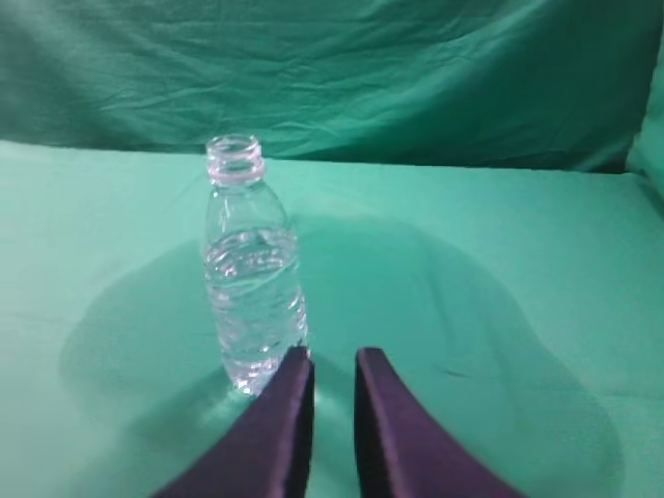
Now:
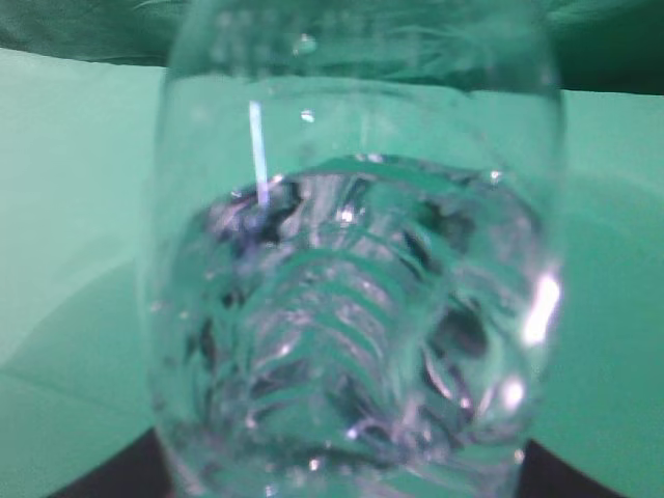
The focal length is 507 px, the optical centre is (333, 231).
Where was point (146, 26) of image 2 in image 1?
[104, 122]
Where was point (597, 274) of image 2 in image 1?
[369, 258]
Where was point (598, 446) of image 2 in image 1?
[353, 319]
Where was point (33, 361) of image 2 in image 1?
[94, 320]
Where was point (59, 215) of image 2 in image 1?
[79, 252]
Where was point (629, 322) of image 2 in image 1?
[377, 276]
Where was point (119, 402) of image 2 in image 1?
[146, 330]
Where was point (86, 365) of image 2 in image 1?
[124, 319]
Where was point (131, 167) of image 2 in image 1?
[116, 222]
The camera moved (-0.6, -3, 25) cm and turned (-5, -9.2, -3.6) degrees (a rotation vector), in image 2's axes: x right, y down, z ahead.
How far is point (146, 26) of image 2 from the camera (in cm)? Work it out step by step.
In image 1: (104, 122)
Lens distortion: small
Corrected for the turn = (104, 122) rotated by (5, 9.2, 3.6) degrees = (200, 71)
Parallax in x = 200 - 146 = 54 px
Pixels from centre = 200 - 333 = -133 px
Depth = (focal length * move right - pixels from centre * move ahead) / parallax = (507 * (-0.6) - (-133) * 25) / 54 = (-304.2 - (-3325)) / 54 = 3020.8 / 54 = 55.9 cm
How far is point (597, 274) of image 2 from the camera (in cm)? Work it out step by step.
In image 1: (369, 258)
Lens distortion: small
Corrected for the turn = (369, 258) rotated by (5, 9.2, 3.6) degrees = (452, 219)
Parallax in x = 452 - 597 = -145 px
Pixels from centre = 452 - 333 = 119 px
Depth = (focal length * move right - pixels from centre * move ahead) / parallax = (507 * (-0.6) - 119 * 25) / (-145) = (-304.2 - 2975) / (-145) = -3279.2 / (-145) = 22.6 cm
